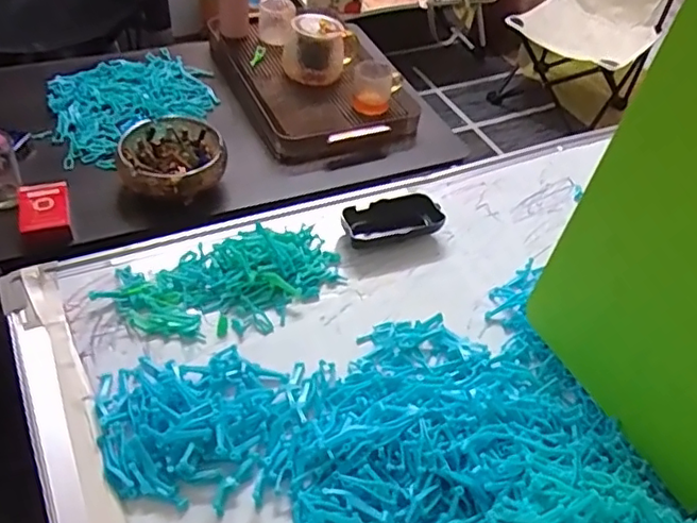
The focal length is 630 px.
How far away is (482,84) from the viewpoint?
1.94 meters

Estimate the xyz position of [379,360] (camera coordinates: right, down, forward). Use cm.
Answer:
(2.8, 8.8, 55.9)

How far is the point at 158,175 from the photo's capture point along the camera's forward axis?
81.7 centimetres

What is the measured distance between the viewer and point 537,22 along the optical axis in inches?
67.24

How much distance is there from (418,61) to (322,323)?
153.5 cm

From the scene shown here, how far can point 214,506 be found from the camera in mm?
457

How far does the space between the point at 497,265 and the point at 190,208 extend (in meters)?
0.42

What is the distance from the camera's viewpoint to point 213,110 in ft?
3.32

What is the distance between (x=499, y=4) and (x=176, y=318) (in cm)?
163.8

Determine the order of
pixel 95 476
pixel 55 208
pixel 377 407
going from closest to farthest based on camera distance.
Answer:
pixel 95 476
pixel 377 407
pixel 55 208

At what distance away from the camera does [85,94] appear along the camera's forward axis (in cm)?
101.4

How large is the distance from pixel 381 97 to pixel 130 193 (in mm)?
416

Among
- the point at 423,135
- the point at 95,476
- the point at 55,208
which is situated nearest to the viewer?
the point at 95,476

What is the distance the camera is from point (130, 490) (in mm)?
452

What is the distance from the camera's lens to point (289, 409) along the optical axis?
0.51 meters

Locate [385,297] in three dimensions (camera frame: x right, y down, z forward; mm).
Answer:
(36, 35, 619)

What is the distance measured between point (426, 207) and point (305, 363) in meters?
0.25

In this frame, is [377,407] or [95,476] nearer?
[95,476]

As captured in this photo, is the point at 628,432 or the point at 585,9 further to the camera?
the point at 585,9

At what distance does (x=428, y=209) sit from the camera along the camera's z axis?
705 mm

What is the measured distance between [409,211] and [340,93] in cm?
38.4

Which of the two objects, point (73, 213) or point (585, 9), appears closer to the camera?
point (73, 213)

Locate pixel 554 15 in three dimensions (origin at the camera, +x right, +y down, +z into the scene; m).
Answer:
(0.558, -0.668, 1.720)
